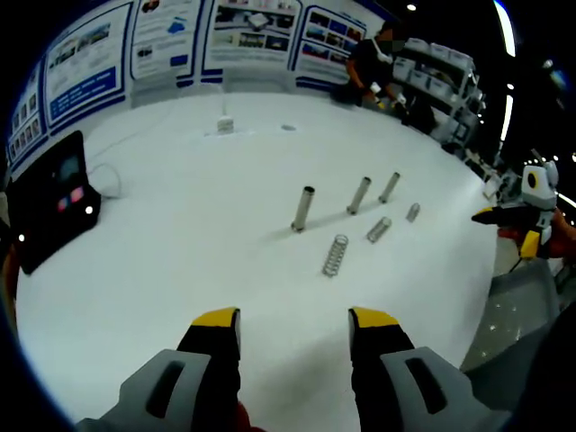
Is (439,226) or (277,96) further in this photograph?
(277,96)

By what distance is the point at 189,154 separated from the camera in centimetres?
30.1

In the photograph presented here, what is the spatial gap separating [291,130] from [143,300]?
0.471 metres

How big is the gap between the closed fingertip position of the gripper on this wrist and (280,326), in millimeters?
44

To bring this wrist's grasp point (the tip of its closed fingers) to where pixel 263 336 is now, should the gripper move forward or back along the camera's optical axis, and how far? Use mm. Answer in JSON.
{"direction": "forward", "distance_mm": 20}

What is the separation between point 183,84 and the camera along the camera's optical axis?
129.8 cm

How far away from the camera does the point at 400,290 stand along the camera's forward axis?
7.32 inches

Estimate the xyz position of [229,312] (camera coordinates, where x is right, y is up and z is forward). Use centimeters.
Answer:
(-3.5, -5.2, 9.5)

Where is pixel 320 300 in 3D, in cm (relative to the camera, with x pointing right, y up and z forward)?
(2.8, -7.5, 16.7)

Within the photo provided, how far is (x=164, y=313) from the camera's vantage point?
126mm

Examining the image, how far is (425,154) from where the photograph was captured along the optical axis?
67.5 cm

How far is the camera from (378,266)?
0.206 meters

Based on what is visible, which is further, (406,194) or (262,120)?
(262,120)

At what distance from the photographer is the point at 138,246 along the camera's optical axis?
0.162 meters

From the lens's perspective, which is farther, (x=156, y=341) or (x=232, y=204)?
(x=232, y=204)

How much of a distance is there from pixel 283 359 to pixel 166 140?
0.448 meters

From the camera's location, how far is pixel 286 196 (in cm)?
26.3

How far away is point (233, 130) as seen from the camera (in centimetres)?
38.1

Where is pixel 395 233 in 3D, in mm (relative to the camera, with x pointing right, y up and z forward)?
(155, -19, 253)

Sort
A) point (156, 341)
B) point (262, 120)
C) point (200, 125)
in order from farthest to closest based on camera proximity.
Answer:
point (262, 120), point (200, 125), point (156, 341)

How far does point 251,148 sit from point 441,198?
484 mm

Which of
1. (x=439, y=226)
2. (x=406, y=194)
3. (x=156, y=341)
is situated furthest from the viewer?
(x=406, y=194)

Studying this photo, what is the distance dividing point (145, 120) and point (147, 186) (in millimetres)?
439

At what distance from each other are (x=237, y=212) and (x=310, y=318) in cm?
14.5

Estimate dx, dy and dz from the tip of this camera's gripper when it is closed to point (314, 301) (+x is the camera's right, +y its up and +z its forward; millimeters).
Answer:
(18, -17, 50)

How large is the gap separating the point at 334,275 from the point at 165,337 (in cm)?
17.3

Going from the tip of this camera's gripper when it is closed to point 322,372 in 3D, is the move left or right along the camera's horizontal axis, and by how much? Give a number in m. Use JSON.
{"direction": "right", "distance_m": 0.022}
